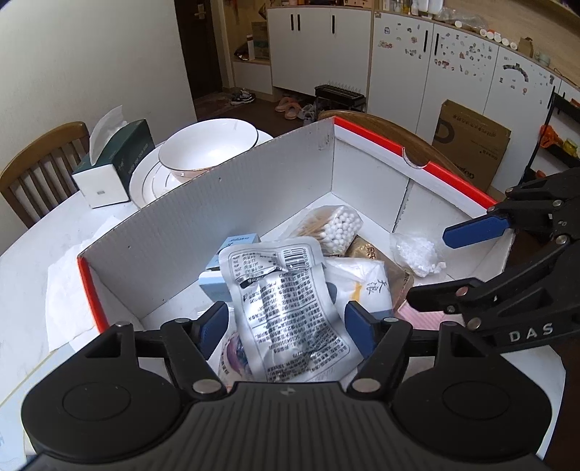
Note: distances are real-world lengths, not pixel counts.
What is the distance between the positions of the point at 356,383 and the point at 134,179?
0.35 meters

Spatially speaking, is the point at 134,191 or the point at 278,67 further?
the point at 278,67

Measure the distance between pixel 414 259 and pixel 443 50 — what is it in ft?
5.27

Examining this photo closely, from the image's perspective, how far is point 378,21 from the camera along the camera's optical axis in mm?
1224

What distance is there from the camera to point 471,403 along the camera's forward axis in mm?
44

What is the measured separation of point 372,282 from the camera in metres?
0.17

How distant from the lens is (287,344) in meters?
0.15

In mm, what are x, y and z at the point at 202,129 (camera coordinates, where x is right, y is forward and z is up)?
(-107, 313, 142)

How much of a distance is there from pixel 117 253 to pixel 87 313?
0.13 m

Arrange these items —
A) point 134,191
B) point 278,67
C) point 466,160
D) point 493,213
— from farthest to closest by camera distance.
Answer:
point 278,67 → point 466,160 → point 134,191 → point 493,213

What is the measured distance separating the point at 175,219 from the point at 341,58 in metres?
1.96

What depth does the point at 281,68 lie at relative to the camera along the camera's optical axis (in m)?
2.04

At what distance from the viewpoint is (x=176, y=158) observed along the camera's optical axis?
11.33 inches

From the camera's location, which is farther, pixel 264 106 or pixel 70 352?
pixel 264 106

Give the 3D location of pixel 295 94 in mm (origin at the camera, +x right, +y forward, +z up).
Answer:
(79, 2237, 1353)

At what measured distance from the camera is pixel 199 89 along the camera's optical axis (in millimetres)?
2512

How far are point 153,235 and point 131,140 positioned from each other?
0.26m

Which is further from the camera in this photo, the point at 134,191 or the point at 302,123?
the point at 302,123

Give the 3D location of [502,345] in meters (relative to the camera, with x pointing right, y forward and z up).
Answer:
(0.091, 0.081, -0.044)

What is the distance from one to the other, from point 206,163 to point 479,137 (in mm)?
1511

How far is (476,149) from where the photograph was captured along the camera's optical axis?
46.96 inches

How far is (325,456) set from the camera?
3.8 cm

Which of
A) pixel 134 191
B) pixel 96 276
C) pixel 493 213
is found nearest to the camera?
pixel 493 213
